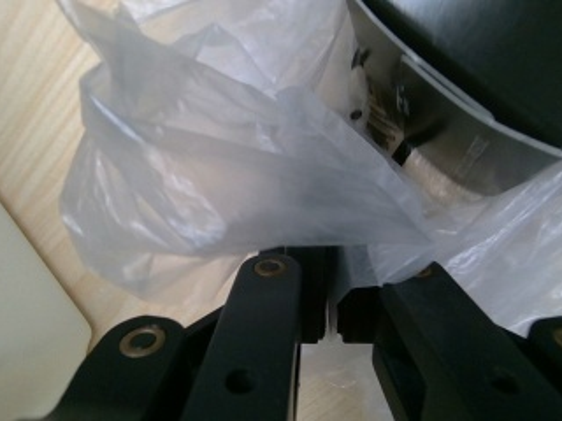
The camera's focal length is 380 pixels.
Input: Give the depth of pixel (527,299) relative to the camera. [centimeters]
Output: From where the picture was taken, pixel (527,299) is about 9.9cm away.
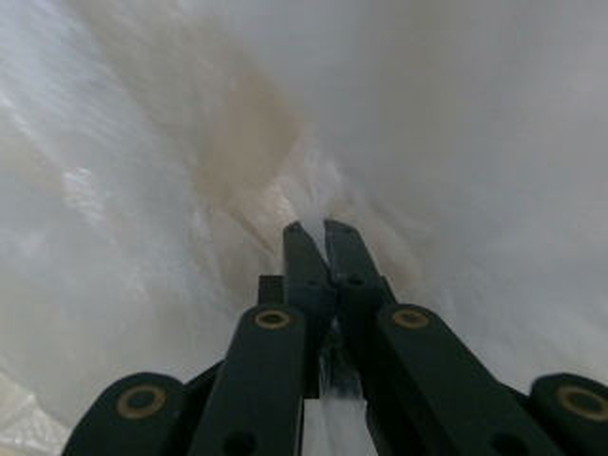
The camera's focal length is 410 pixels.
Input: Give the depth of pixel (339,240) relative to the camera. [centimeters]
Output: From where the picture was taken, pixel (339,240) is about 10.1cm away.
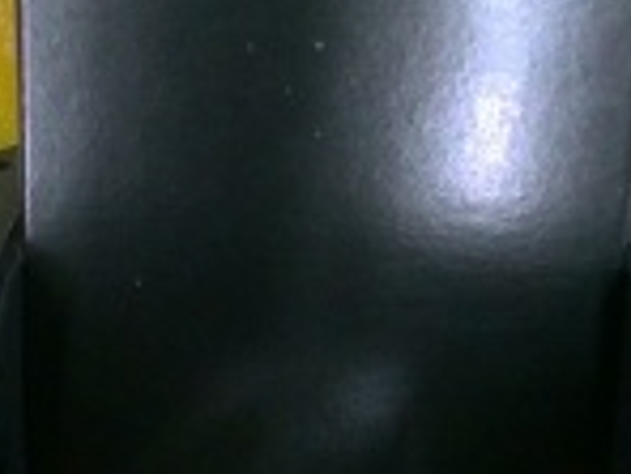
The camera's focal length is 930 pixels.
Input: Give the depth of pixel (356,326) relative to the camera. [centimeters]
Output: From where the picture was taken, pixel (356,326) is about 8.7cm away.
